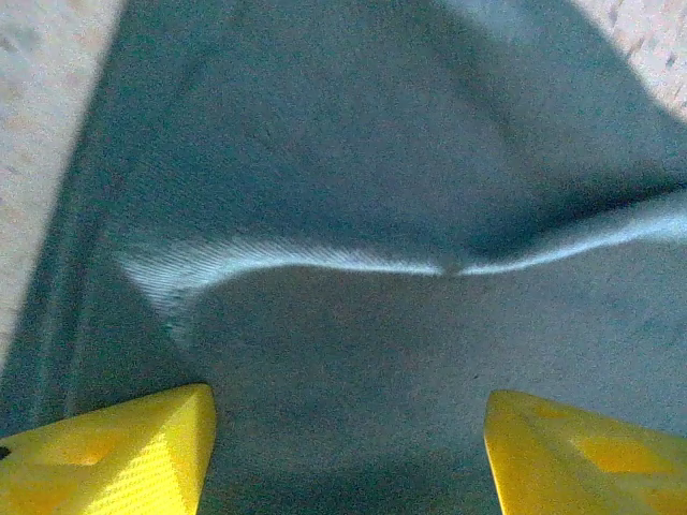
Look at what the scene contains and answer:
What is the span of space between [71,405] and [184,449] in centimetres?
3.1

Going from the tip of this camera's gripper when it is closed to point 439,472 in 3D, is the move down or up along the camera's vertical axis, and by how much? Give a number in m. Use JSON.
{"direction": "down", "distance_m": 0.029}

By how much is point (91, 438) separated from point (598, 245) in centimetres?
13.4

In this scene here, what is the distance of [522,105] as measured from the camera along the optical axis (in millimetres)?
110

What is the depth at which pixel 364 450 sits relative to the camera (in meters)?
0.112

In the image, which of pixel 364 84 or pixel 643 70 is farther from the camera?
pixel 643 70

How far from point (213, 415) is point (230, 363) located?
1.2 centimetres

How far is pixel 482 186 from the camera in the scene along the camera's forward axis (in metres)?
0.112

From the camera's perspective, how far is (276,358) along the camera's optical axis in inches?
3.98

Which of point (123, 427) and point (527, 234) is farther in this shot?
point (527, 234)

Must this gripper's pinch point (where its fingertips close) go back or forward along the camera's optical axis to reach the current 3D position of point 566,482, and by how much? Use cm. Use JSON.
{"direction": "back", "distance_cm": 3.2}

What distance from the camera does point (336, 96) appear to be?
0.097 metres

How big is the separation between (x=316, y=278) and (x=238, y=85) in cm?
4.6

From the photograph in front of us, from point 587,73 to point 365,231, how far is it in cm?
7.8

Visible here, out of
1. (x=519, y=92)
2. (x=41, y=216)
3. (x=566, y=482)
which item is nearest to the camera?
(x=566, y=482)

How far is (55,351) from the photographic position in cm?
8.8

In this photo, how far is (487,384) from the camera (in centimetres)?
12.1

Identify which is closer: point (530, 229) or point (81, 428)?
point (81, 428)

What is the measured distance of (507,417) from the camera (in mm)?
81

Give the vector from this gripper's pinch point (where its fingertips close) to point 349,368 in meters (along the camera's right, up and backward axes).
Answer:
(0.000, 0.006, -0.014)

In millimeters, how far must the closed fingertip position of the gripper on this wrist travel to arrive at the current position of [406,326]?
28

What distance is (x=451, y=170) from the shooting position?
4.28 inches

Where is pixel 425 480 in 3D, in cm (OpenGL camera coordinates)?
(2.4, -6.5, -12.1)

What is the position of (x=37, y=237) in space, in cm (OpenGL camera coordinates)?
(-6.2, 0.4, -8.4)

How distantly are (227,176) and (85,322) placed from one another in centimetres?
4.3

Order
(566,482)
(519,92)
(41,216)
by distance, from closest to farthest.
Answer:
(566,482), (41,216), (519,92)

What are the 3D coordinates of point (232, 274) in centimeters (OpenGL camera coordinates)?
(-2.5, -0.4, -9.4)
